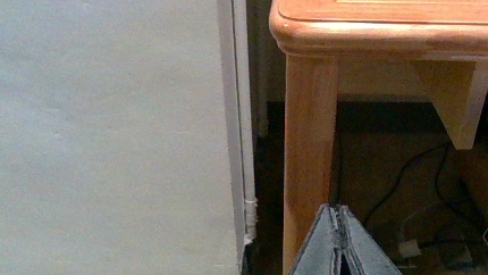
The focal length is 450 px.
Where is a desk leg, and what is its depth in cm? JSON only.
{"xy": [312, 77], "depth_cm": 31.5}
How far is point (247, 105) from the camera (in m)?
0.757
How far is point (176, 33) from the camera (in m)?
0.608
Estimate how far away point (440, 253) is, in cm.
108.9
